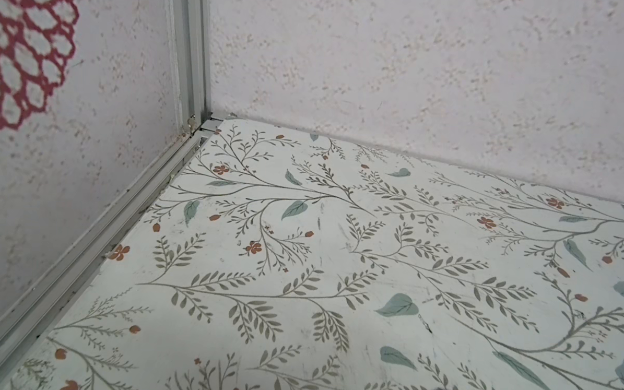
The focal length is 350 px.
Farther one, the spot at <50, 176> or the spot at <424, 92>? the spot at <424, 92>
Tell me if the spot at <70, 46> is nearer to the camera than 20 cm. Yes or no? no
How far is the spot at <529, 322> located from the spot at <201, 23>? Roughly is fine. 43 cm
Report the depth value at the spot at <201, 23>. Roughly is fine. 42 cm
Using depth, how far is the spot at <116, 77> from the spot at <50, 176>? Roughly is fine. 12 cm
